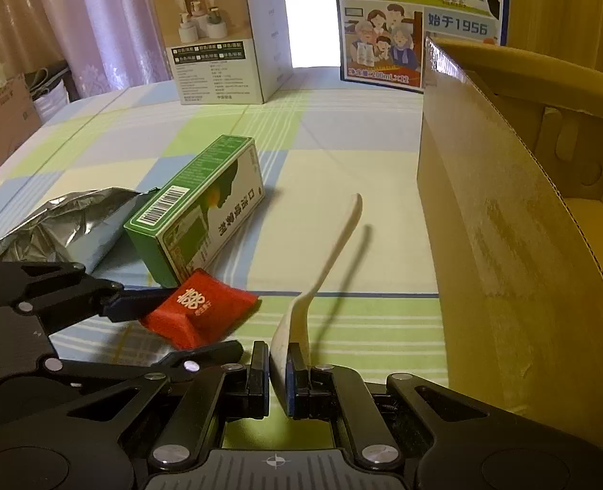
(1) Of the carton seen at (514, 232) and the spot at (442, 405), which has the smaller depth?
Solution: the spot at (442, 405)
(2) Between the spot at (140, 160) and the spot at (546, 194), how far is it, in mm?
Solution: about 392 mm
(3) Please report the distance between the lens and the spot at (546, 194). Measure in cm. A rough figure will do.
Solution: about 8 cm
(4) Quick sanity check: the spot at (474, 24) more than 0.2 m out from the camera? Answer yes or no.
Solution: yes
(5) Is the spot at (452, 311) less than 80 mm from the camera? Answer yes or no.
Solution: no
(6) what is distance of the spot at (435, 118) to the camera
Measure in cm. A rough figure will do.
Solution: about 21 cm
